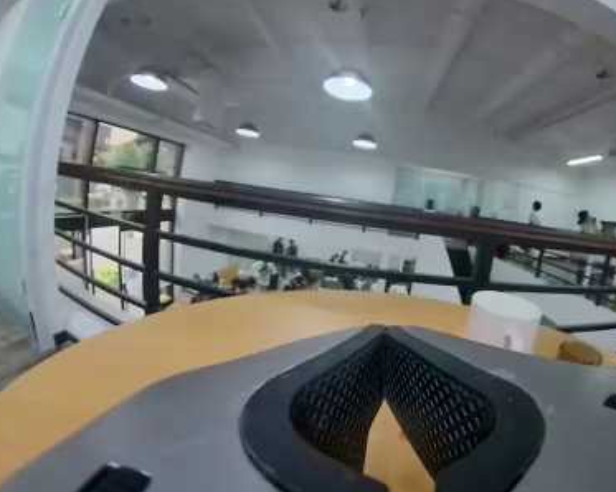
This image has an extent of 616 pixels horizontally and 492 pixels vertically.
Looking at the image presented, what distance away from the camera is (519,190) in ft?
14.97

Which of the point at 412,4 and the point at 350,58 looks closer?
the point at 412,4

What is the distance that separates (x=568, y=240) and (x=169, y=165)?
712.6 cm

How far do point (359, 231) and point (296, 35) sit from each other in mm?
4395

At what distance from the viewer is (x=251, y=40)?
321.0 centimetres

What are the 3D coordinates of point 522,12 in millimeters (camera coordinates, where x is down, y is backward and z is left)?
(-2553, -1319, -2194)

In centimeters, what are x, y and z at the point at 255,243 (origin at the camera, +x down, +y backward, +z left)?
(-5.3, -681.6, 139.5)

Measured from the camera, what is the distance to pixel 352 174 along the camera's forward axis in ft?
18.66

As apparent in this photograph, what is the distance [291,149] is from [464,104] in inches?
163.11

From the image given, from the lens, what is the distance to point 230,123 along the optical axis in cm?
572.5

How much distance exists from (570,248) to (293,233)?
6012 mm

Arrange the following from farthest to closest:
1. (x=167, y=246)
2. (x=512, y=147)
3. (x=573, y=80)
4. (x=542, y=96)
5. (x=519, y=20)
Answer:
1. (x=167, y=246)
2. (x=512, y=147)
3. (x=542, y=96)
4. (x=573, y=80)
5. (x=519, y=20)

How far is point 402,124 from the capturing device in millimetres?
4879

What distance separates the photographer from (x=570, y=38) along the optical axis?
1239 mm

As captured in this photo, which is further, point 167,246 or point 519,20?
point 167,246

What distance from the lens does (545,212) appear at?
4399mm

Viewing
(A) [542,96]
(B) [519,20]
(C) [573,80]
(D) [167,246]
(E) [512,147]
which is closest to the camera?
(B) [519,20]

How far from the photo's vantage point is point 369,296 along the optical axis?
66.4 centimetres

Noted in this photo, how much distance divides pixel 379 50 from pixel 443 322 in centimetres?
399.2

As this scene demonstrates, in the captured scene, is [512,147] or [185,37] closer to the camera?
[185,37]

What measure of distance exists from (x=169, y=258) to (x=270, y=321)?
21.707ft

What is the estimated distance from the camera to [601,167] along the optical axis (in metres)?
3.15

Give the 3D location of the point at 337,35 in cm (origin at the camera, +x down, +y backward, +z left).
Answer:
(-293.5, -278.2, -25.4)
